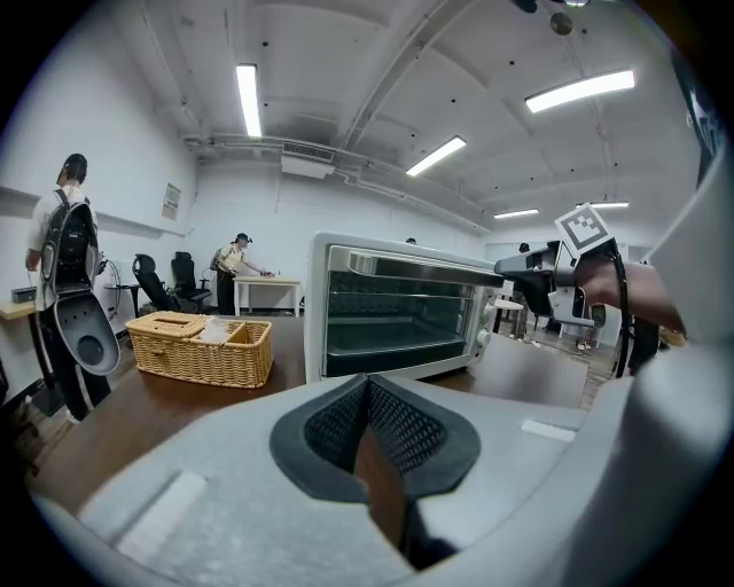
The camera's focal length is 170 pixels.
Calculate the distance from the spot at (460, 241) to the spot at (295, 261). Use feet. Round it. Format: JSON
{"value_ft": 16}
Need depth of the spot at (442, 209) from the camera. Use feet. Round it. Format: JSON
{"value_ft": 14}
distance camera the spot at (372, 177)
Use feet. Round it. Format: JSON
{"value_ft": 11}
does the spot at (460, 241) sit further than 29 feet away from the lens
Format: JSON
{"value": false}
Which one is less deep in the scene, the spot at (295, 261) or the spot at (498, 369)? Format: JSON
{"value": "spot at (498, 369)"}
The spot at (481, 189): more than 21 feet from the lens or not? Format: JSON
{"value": false}
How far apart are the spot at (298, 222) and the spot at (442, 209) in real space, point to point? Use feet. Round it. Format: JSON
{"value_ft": 12}
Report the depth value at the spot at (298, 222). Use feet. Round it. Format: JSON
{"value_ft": 11}
